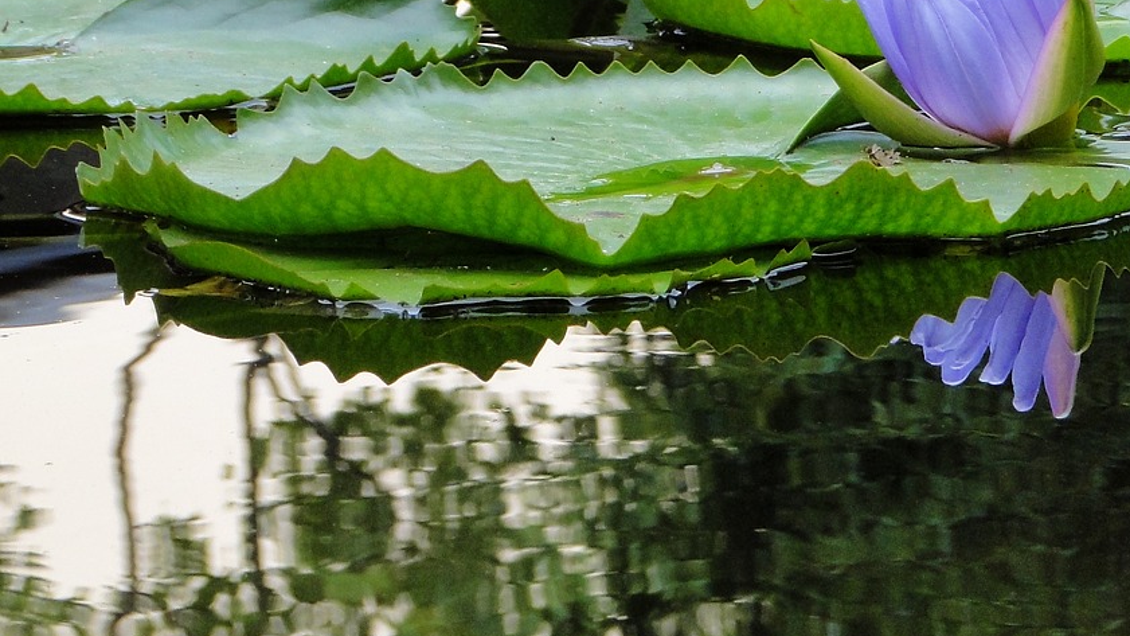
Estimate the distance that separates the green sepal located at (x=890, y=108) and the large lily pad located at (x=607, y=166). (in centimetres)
about 7.1 centimeters
